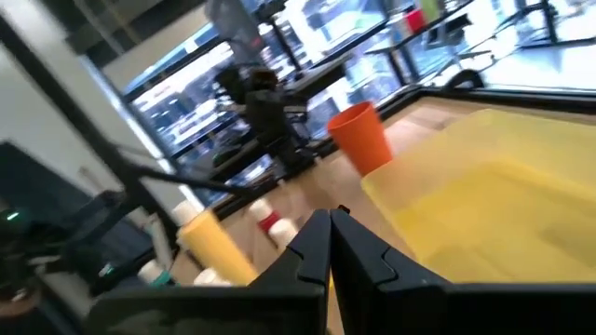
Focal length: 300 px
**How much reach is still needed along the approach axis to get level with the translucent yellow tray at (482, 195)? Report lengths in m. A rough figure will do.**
Around 0.22 meters forward.

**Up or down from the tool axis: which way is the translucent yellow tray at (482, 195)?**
Go down.

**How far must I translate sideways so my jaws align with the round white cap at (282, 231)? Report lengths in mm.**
That's 35 millimeters to the left.

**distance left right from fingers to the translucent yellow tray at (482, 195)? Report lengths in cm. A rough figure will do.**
It's 20 centimeters to the right.

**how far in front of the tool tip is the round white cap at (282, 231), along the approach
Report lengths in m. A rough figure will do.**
About 0.19 meters.

